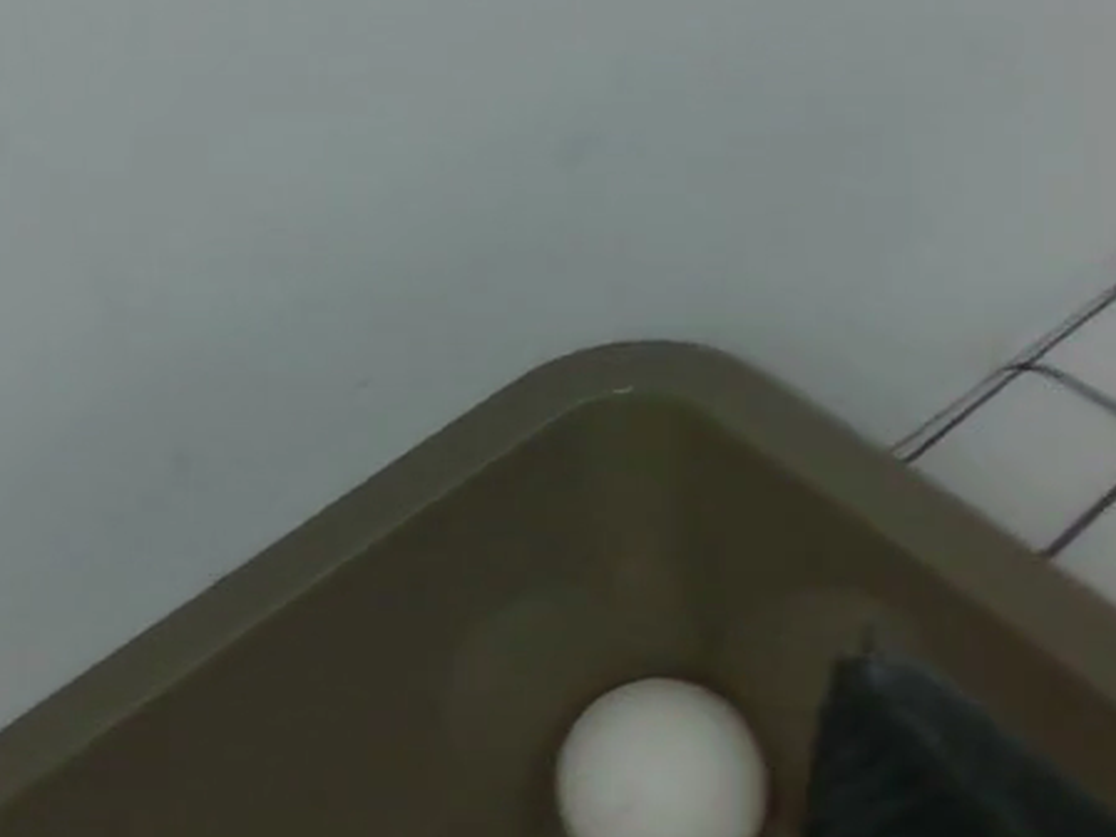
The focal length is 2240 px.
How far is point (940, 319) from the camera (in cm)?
49.8
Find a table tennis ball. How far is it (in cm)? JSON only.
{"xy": [662, 771], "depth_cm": 44.3}
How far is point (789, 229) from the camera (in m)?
0.459
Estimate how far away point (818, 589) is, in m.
0.431
